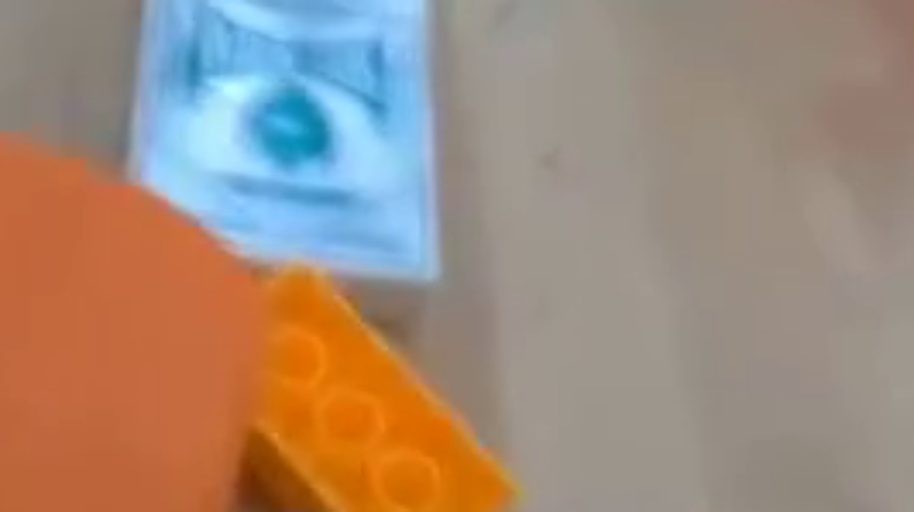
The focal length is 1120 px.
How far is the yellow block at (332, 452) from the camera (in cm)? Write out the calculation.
Actual size ≈ 3.7 cm
Endpoints: (273, 504), (418, 377)
Size in pixels = √((418 - 273)² + (504 - 377)²) = 193 px
Distance from the camera = focal length × actual size / size in pixels = 1120 × 3.7 / 193 = 21.5 cm
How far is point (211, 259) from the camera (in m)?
0.157
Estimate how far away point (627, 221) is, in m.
0.276
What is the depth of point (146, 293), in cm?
14.7
